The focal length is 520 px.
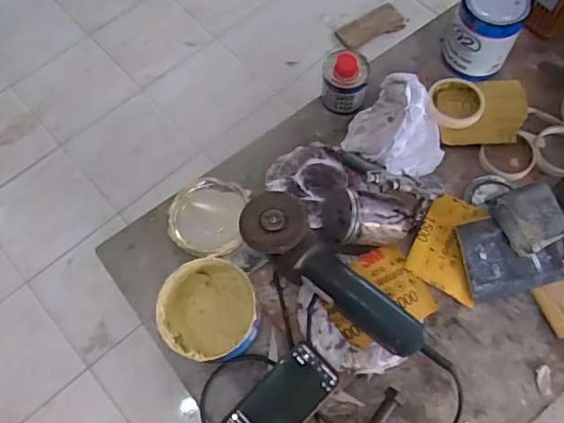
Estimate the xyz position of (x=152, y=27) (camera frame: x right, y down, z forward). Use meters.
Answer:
(-0.432, -0.615, 1.748)

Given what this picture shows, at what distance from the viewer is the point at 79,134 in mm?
1567

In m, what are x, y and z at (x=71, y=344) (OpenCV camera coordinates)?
(-0.530, 0.336, 1.318)

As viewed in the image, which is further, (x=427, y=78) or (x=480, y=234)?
(x=427, y=78)

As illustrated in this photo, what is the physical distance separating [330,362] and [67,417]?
34.12 inches

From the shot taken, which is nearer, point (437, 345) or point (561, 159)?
point (437, 345)

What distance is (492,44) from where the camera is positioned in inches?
32.45

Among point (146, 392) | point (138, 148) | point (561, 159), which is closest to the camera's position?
point (561, 159)

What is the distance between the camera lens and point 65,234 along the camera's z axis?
1.431 meters

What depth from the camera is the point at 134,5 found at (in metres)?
1.779

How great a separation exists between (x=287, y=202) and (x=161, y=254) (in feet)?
0.695

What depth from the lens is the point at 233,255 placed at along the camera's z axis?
78.1cm

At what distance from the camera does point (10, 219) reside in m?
1.462

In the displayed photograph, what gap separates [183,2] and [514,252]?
145.9cm

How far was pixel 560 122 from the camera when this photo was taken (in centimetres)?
81.0

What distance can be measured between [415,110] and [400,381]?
37.3 cm

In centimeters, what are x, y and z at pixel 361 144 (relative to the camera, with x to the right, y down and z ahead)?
(11.9, -10.1, 77.9)

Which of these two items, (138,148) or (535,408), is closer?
(535,408)

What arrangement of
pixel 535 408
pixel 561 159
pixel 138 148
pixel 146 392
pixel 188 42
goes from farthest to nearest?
pixel 188 42
pixel 138 148
pixel 146 392
pixel 561 159
pixel 535 408

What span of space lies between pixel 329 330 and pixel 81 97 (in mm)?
1240

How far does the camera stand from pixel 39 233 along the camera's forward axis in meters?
1.439

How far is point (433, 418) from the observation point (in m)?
0.686

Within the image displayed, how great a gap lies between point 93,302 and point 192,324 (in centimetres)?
72.1
